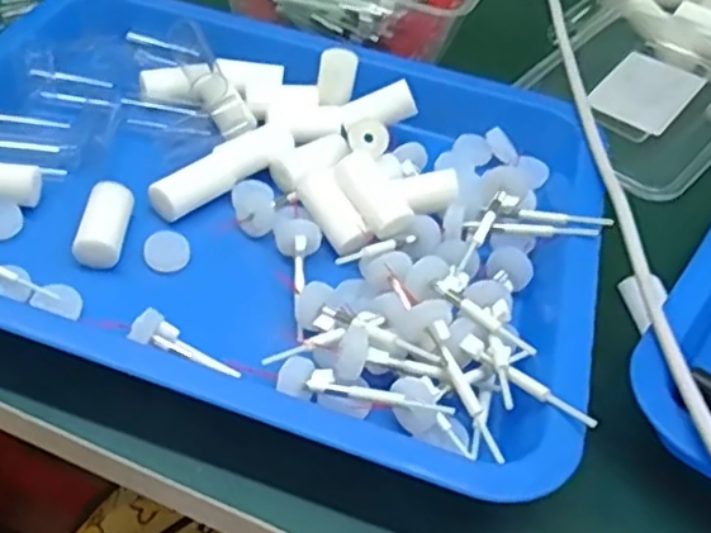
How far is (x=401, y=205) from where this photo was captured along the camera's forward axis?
0.363 meters

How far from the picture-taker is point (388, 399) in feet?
0.958

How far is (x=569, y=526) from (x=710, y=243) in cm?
15.6

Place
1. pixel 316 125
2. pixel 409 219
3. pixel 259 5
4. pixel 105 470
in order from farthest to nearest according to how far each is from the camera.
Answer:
pixel 259 5 > pixel 316 125 > pixel 409 219 > pixel 105 470

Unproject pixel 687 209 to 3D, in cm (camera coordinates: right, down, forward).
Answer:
(17.8, -3.1, 44.3)

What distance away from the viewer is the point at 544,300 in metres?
0.359

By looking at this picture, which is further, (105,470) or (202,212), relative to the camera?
(202,212)

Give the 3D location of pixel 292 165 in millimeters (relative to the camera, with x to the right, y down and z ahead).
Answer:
(-33, -51, 386)

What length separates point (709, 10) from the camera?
23.12 inches

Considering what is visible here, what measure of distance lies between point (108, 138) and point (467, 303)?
21.0 centimetres

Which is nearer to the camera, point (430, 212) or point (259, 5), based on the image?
point (430, 212)

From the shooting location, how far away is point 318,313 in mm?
328

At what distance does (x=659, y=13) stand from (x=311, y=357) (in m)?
0.410

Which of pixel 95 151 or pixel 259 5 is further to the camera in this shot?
pixel 259 5

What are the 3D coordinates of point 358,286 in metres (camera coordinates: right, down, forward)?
(0.000, 0.009, 0.346)

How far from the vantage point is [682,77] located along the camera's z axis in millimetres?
510

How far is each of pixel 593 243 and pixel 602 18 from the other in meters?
0.265

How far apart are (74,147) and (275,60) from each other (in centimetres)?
13.1

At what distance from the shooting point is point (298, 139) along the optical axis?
1.319 feet

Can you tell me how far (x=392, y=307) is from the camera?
331mm

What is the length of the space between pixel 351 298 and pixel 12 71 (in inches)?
8.79

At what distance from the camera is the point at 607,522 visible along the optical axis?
292 millimetres

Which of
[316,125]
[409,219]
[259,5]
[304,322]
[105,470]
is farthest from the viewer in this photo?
[259,5]
